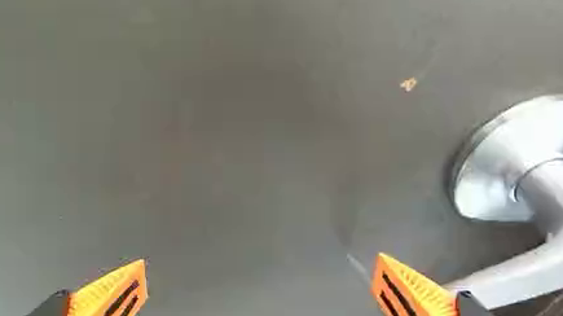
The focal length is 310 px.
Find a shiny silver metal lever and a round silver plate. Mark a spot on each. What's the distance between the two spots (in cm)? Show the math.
Shiny silver metal lever: at (529, 165), depth ≈ 17.1 cm
Round silver plate: at (546, 128), depth ≈ 16.4 cm
Gap across the image ≈ 1.9 cm
Depth gap = 17.1 − 16.4 = 0.7 cm
Total distance = √(gap across the image² + depth gap²) = √(1.9² + 0.7²) = 2.0 cm
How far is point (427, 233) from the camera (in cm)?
22.0
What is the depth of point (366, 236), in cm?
22.1
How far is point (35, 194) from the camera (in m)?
0.196
